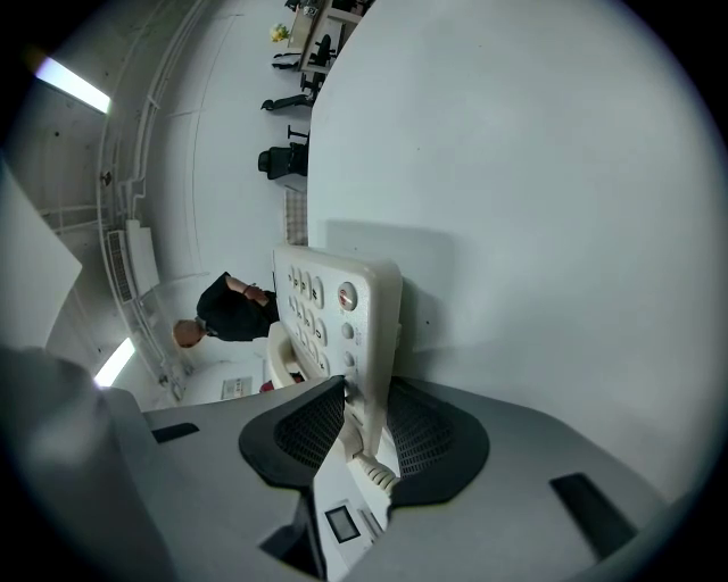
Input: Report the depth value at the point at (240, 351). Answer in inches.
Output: approx. 113.5 in
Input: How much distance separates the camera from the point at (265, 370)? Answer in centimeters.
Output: approx. 285.3 cm
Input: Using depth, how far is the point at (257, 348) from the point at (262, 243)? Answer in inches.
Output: approx. 79.9 in
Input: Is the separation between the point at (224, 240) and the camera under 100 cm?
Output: no
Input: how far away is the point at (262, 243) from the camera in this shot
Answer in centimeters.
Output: approx. 253.5 cm
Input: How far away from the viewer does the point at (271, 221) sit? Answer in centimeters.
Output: approx. 246.5 cm
